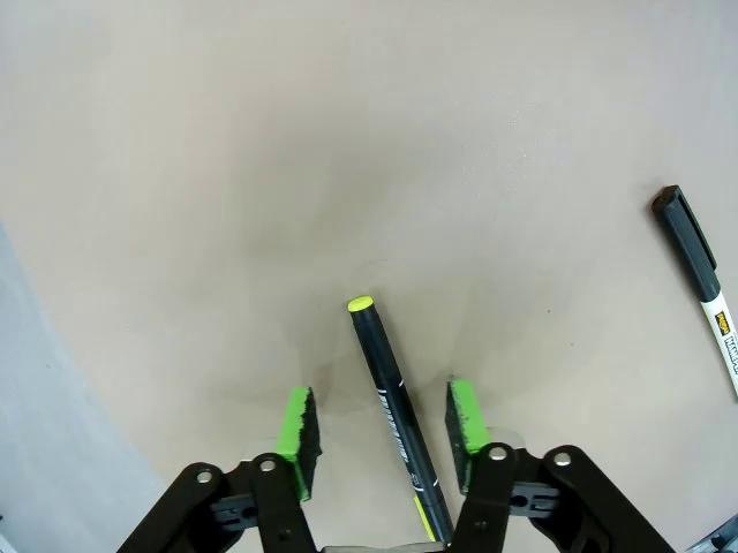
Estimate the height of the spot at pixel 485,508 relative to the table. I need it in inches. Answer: approx. 3 inches
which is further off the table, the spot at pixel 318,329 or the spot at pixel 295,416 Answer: the spot at pixel 295,416
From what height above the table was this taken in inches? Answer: approx. 6 inches
